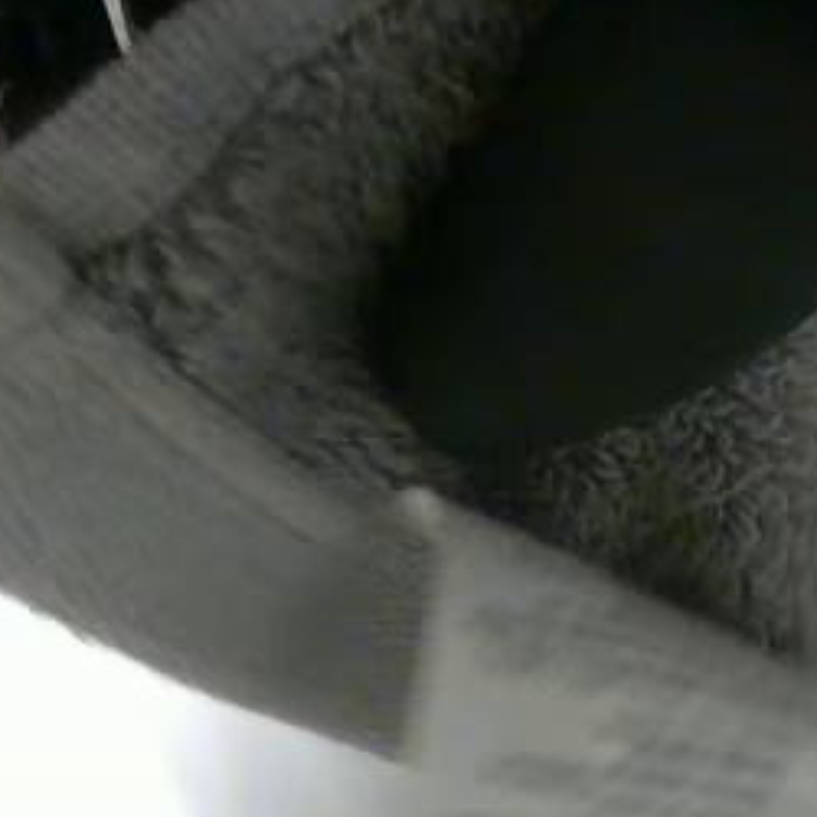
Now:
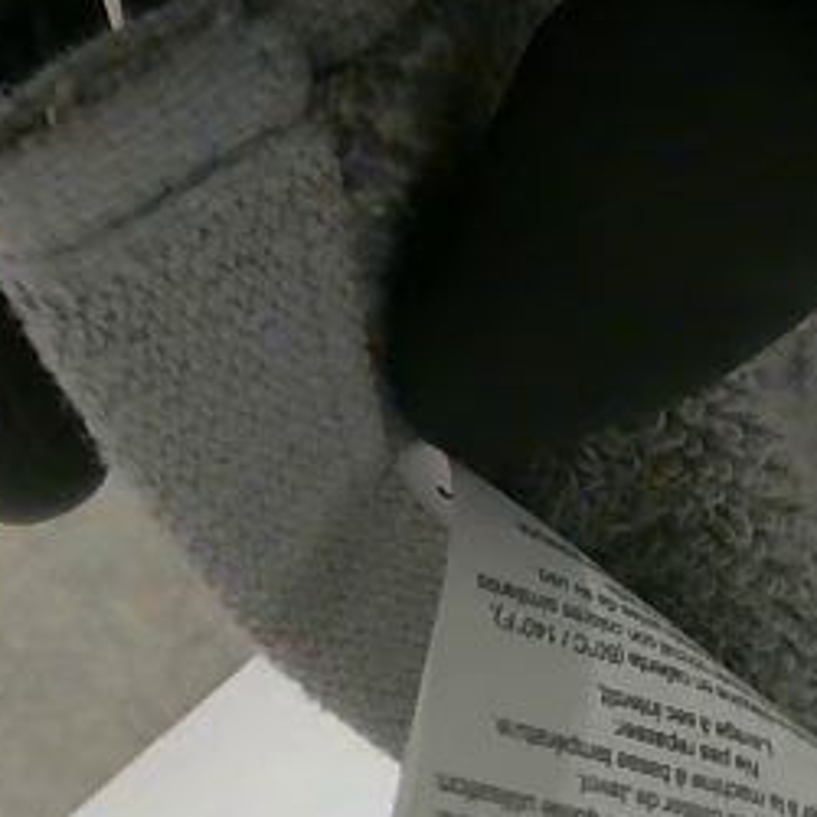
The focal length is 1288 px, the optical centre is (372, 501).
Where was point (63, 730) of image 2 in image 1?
out of view
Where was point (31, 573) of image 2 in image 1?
out of view
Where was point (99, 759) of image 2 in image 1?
out of view
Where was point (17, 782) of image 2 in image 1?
out of view
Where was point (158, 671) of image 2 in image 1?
out of view
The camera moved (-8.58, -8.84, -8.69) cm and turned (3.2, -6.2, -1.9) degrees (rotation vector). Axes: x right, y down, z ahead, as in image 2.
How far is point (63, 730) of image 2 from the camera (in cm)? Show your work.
In image 1: out of view, so can't triangulate
Estimated depth: about 70.7 cm
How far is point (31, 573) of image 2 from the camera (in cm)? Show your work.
In image 1: out of view, so can't triangulate
Estimated depth: about 68.4 cm
